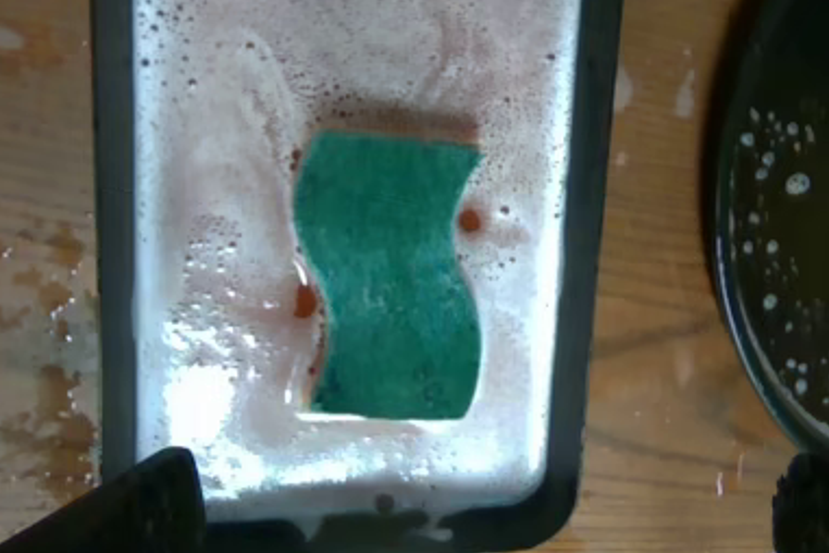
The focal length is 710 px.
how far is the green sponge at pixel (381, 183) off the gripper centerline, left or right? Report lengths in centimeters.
left: 4.2
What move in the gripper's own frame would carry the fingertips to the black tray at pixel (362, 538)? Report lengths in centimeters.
left: 5.5, then down: 17.4, then forward: 14.2
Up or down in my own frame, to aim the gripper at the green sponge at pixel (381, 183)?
down
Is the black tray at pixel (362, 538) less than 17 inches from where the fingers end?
Yes.
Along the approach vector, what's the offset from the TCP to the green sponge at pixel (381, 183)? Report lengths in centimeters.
18.2
